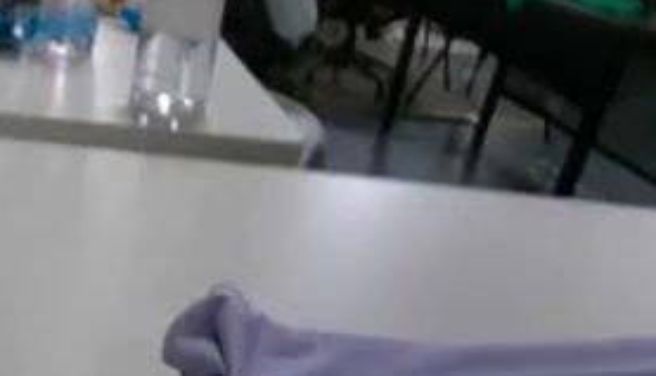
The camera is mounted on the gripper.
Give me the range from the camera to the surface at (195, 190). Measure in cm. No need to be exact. 53 centimetres
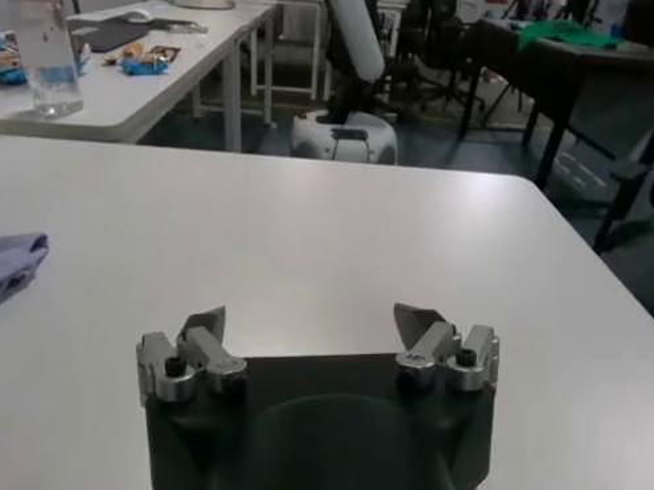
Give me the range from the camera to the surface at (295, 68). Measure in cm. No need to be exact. 427 centimetres
